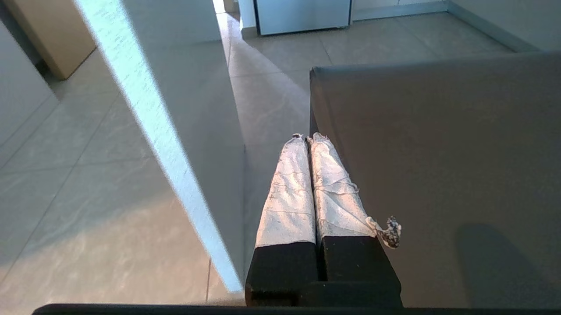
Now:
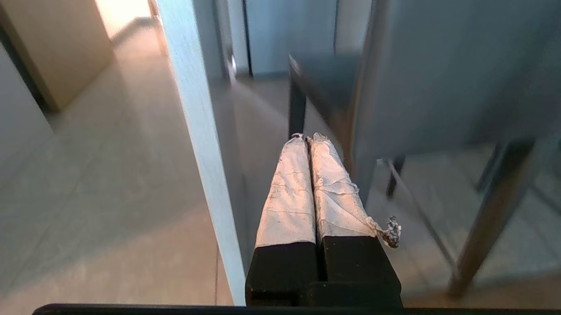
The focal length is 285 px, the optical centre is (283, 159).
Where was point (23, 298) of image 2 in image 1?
[30, 267]
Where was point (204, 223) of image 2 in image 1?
hidden
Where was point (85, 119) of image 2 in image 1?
[90, 87]
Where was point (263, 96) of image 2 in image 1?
[271, 59]
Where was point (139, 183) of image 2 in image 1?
[139, 154]
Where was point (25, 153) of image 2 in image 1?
[32, 124]
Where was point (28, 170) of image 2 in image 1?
[35, 141]
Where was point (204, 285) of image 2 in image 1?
[198, 262]
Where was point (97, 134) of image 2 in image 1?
[101, 102]
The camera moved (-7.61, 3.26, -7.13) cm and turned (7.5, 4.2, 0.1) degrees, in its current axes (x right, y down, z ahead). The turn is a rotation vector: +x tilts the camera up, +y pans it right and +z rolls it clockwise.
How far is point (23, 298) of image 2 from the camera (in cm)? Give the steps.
Match in image 1: (30, 267)
Lens distortion: too large to triangulate
Estimated depth ≈ 82.7 cm
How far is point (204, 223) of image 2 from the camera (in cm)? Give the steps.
Match in image 1: hidden, so can't triangulate
Estimated depth ≈ 105.2 cm
